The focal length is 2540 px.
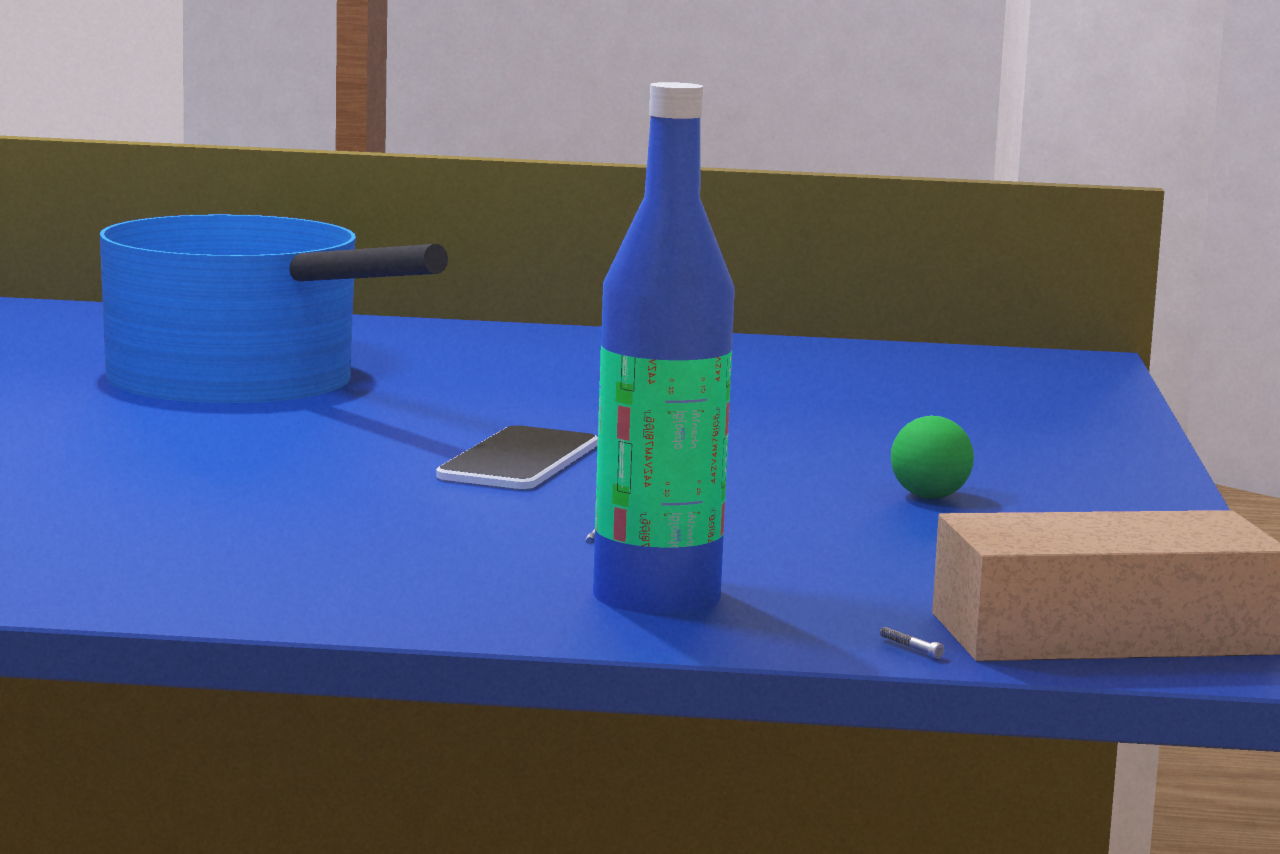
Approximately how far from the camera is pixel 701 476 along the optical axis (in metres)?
1.457

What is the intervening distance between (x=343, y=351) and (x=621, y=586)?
1.975ft

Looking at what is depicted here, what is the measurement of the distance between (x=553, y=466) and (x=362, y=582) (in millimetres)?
285

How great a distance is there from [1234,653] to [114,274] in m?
0.942

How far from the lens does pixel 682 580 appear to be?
1.466 metres

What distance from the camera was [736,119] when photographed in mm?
5694

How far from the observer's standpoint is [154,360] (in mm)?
1946

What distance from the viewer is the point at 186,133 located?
7018 millimetres

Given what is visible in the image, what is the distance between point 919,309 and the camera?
2266mm

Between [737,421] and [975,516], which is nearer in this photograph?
[975,516]

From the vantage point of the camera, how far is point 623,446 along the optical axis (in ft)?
4.767

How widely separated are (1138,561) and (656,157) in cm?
35.1

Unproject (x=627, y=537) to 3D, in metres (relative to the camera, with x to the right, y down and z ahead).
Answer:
(-0.007, 0.064, 1.463)

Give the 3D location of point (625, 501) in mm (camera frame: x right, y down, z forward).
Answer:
(-8, 43, 1459)

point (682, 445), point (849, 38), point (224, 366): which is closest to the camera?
point (682, 445)

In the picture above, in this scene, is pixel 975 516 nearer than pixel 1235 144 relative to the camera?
Yes

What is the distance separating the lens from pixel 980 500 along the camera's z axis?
68.62 inches
